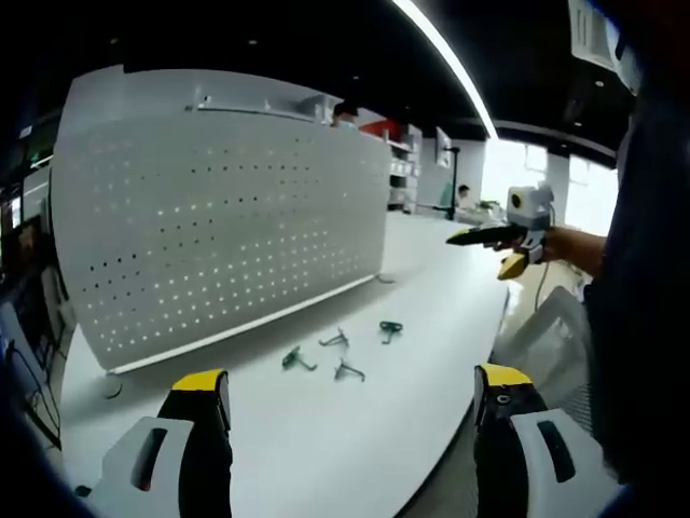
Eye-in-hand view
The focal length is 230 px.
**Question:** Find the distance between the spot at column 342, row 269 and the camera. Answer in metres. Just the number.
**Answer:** 0.541

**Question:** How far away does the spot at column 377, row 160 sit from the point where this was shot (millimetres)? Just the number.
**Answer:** 524

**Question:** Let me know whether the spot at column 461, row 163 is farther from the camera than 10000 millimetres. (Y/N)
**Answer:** N

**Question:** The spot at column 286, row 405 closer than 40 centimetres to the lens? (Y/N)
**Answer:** Y

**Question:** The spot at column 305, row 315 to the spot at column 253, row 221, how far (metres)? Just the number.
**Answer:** 0.213

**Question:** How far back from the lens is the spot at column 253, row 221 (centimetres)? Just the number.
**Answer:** 34.5

